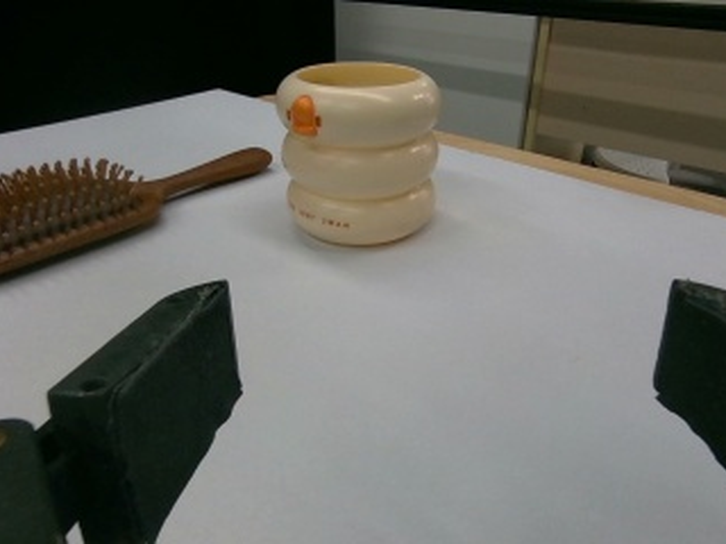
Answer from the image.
Is the distance from the camera to the spot at pixel (175, 44) smaller than the distance from the camera to the spot at pixel (416, 100)?
no
Is the distance from the camera to the spot at pixel (230, 250) smaller than the distance from the camera to the spot at pixel (659, 447)?
no
Is the distance from the camera to the spot at pixel (532, 98) smaller than the distance from the camera to the spot at pixel (364, 323)?
no
